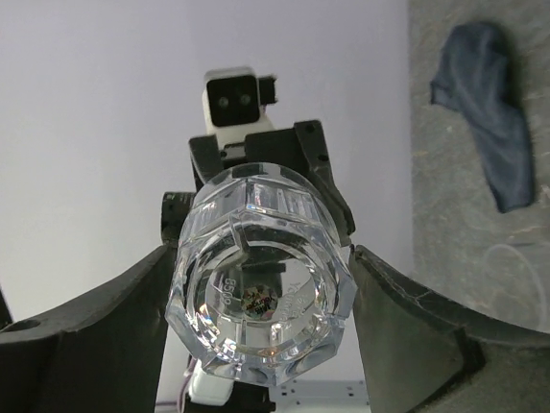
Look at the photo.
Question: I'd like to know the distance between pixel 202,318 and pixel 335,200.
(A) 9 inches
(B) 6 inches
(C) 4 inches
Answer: (C) 4 inches

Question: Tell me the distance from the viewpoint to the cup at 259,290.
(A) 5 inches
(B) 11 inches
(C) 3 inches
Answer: (A) 5 inches

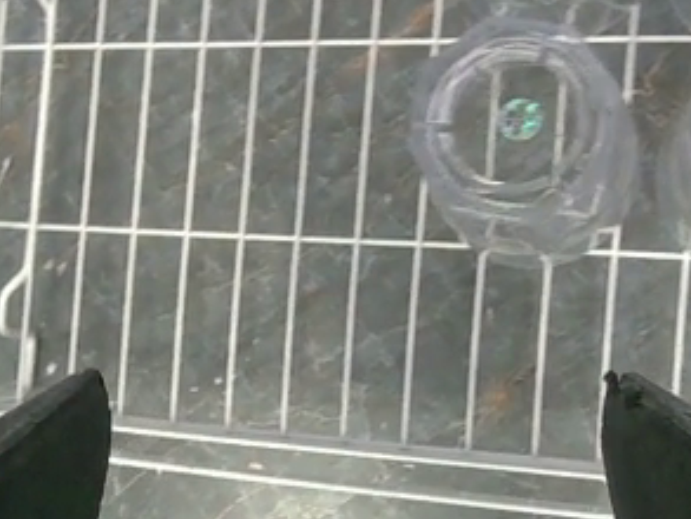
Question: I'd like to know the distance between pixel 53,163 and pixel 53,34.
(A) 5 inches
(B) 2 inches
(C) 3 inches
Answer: (C) 3 inches

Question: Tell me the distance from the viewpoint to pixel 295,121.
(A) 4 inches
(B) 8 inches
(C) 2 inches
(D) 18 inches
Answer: (D) 18 inches

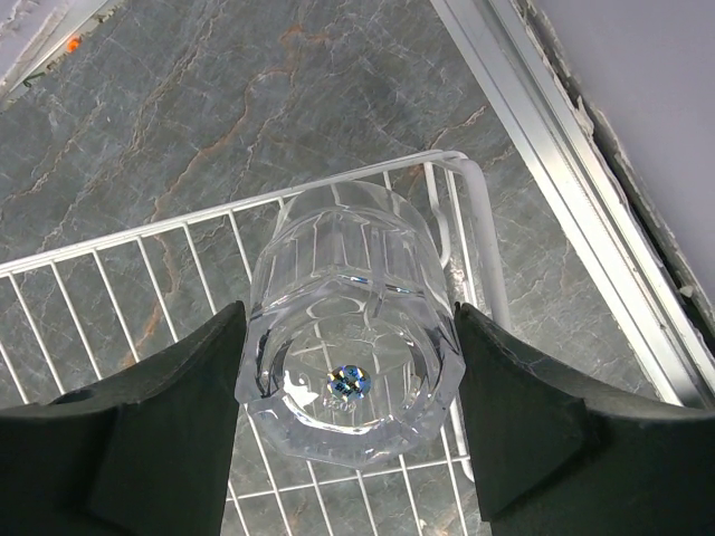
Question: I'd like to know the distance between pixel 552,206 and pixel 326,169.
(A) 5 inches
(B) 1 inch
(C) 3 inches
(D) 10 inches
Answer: (A) 5 inches

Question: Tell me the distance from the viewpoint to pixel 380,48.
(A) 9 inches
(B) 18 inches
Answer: (A) 9 inches

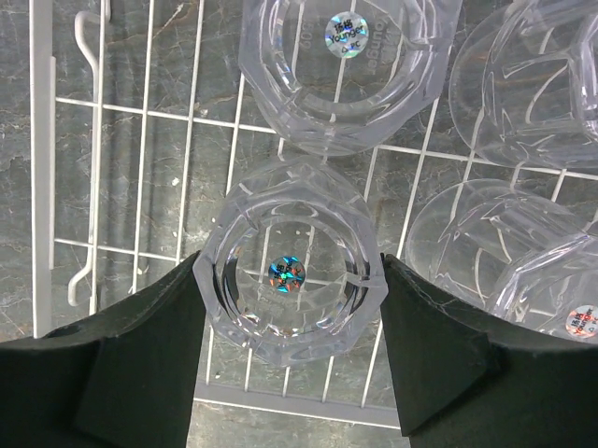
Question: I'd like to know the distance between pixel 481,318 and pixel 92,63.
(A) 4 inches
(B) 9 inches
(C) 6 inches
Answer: (B) 9 inches

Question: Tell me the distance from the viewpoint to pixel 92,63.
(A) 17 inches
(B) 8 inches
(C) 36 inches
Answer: (B) 8 inches

